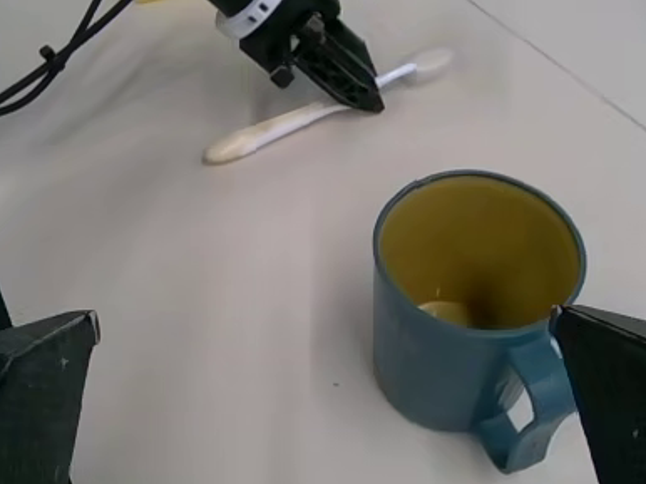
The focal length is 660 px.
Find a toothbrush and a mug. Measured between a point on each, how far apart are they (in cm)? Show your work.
Toothbrush: at (278, 129), depth: about 42.1 cm
Mug: at (467, 295), depth: about 30.8 cm
Difference in the image plane: about 13.7 cm
Depth difference = 42.1 - 30.8 = 11.3 cm
Straight-line distance = sqrt(difference in the image plane^2 + depth difference^2) = sqrt(13.7^2 + 11.3^2) = 17.8 cm
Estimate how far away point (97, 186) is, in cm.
42.4
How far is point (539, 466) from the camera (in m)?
0.288
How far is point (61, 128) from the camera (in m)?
0.460
